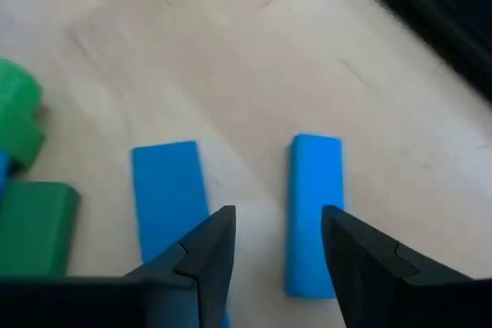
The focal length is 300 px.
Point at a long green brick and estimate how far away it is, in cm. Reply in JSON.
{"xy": [28, 242], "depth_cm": 11.1}
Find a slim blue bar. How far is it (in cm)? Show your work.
Position in the image: (316, 185)
Edge pixels: (312, 298), (318, 136)
Size in the image = √((318 − 312)² + (298 − 136)²) = 162 px
Actual size ≈ 7.6 cm
Distance = focal length × actual size ÷ size in the image = 300 × 7.6 ÷ 162 = 14.1 cm
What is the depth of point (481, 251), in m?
0.158
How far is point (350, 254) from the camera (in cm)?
8.1
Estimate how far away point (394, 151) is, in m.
0.169
